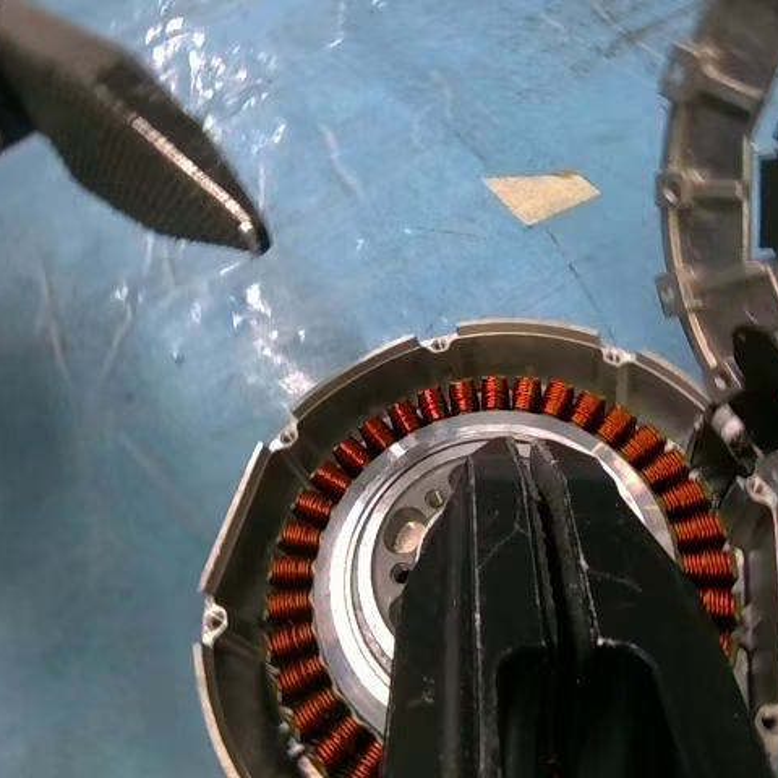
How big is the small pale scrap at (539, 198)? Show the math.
Real size ≈ 2.8 cm
Endpoints: (503, 201), (598, 194)
Size in the image = √((598 - 503)² + (201 - 194)²) = 95 px
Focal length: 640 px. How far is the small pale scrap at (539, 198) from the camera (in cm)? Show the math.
Depth = focal length · real size / size in the image = 640 · 2.8 / 95 = 18.9 cm
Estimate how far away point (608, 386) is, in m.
0.120
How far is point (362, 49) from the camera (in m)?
0.257
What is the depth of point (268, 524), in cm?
11.4
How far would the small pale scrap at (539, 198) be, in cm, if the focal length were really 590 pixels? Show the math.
Depth = focal length · real size / size in the image = 590 · 2.8 / 95 = 17.4 cm
